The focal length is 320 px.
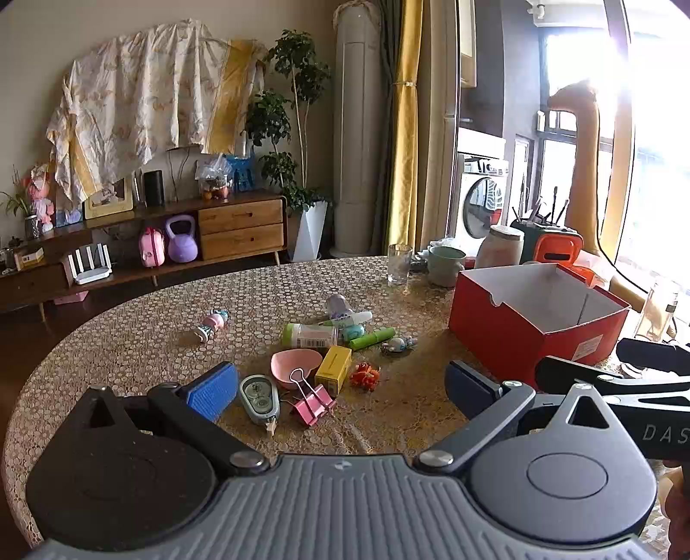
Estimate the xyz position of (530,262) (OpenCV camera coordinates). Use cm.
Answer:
(43.5, -5.7, 65.8)

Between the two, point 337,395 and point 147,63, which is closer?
point 337,395

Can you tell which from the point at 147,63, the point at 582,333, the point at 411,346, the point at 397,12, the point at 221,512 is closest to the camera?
the point at 221,512

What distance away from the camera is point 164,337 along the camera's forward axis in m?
0.48

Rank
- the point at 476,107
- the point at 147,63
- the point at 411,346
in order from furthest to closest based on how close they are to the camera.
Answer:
the point at 476,107 → the point at 147,63 → the point at 411,346

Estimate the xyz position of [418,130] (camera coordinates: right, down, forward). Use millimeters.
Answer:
(456, -927, 1728)

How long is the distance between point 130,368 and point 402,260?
1.844 ft

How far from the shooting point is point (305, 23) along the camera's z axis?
1.53 metres

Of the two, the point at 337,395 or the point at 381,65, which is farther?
the point at 381,65

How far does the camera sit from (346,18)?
1.46 m

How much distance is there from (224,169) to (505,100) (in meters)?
2.09

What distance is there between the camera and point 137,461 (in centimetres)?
4.8

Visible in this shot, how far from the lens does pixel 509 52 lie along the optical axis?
70.94 inches

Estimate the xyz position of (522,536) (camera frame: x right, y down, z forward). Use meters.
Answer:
(0.028, 0.039, 0.033)

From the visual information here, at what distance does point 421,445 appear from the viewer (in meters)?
0.32

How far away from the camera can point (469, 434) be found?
0.229 feet

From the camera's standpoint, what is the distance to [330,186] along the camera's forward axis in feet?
6.67

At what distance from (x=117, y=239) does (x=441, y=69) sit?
2129 millimetres

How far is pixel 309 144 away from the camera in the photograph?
1.87 meters

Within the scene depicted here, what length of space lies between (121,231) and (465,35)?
283.6cm

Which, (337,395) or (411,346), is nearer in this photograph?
(337,395)

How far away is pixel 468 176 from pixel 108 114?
2.25 metres

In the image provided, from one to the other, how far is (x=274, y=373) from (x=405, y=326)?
25.1 centimetres
